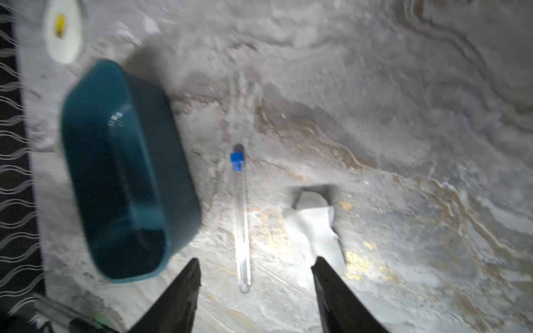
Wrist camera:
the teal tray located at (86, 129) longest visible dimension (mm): 243
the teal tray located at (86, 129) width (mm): 168
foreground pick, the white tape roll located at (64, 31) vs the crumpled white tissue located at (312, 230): crumpled white tissue
